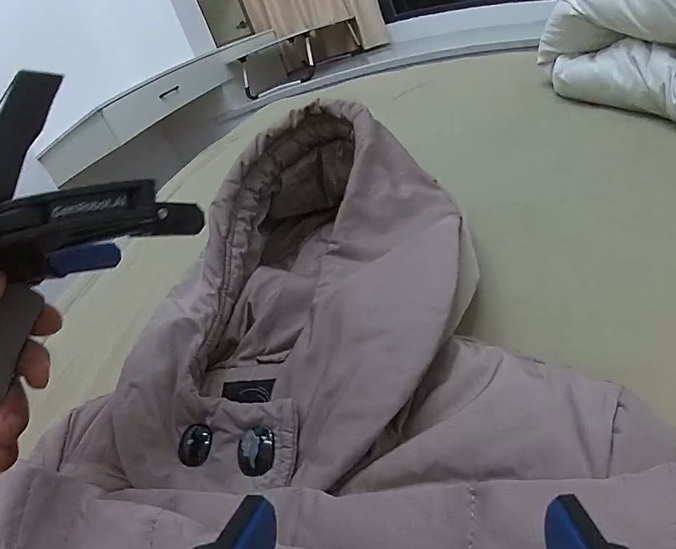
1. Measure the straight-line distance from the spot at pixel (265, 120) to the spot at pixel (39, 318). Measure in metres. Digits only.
0.950
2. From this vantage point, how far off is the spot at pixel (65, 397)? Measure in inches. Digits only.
15.4
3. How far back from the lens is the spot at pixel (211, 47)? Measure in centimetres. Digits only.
191.7
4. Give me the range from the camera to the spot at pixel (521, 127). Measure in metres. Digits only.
0.539
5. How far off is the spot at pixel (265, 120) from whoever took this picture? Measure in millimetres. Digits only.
1052
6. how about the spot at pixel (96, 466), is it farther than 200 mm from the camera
yes
